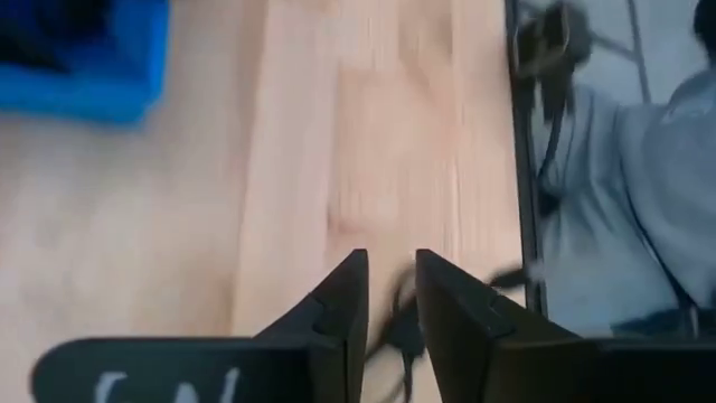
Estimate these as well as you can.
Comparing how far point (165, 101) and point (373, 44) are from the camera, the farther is point (373, 44).
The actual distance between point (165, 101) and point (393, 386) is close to 204 mm.
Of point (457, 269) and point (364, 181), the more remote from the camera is point (364, 181).
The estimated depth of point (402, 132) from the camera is 250 mm.
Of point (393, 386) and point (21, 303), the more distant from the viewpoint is point (393, 386).
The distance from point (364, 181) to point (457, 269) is 147 mm.
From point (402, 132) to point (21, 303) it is 219 mm.
